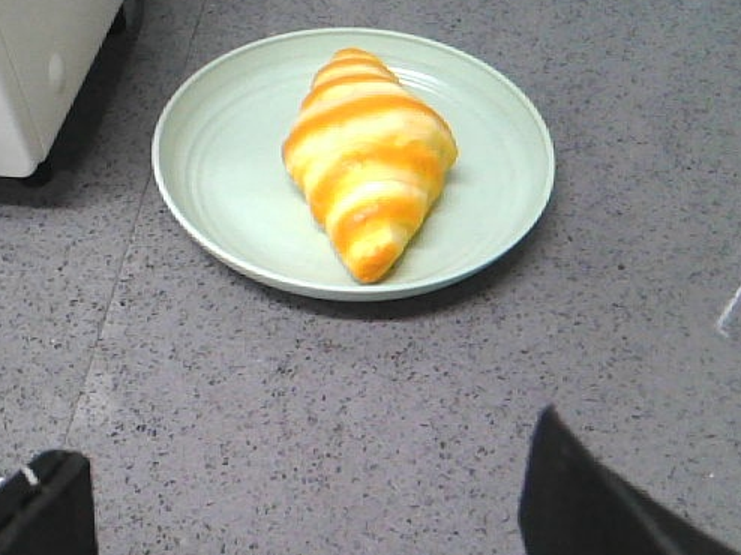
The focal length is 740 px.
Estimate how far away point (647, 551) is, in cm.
8.0
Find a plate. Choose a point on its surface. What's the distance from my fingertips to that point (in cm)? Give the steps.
Where the fingertips would meet: pixel (308, 498), depth: about 11.7 cm
Plate: pixel (225, 185), depth: about 38.0 cm
Ahead = object depth - fingertip depth = 38.0 - 11.7 = 26.3 cm
Right of the fingertips: about -3.6 cm
Down from the fingertips: about -8.9 cm
Total distance = sqrt(ahead^2 + right^2 + down^2) = sqrt(26.3^2 + (-3.6)^2 + (-8.9)^2) = 28.0 cm
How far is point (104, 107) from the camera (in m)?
0.429
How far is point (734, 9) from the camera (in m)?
0.490
